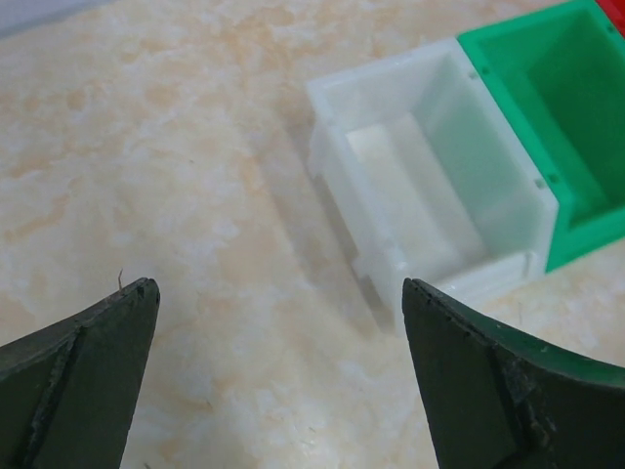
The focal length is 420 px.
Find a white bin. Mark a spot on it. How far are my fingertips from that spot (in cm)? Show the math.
Where the fingertips would meet: pixel (278, 289), depth ≈ 14.9 cm
White bin: pixel (419, 158), depth ≈ 36.0 cm
Ahead = object depth - fingertip depth = 36.0 - 14.9 = 21.1 cm
Right of the fingertips ≈ 12.0 cm
Down from the fingertips ≈ -8.4 cm
Distance = √(ahead² + right² + down²) = √(21.1² + 12.0² + (-8.4)²) = 25.7 cm
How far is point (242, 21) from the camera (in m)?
0.398
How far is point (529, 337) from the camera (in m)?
0.092
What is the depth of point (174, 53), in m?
0.383
